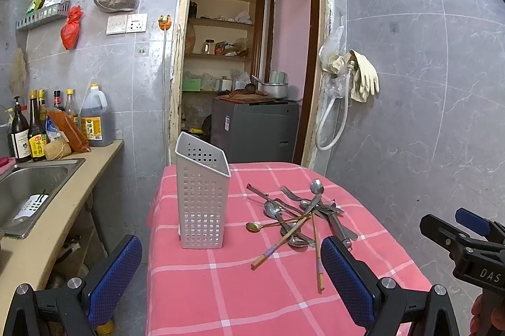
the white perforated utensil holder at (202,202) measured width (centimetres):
7.2
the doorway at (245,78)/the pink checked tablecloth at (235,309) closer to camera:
pink checked tablecloth
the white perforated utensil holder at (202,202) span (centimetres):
18.8
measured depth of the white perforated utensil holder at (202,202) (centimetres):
30.7
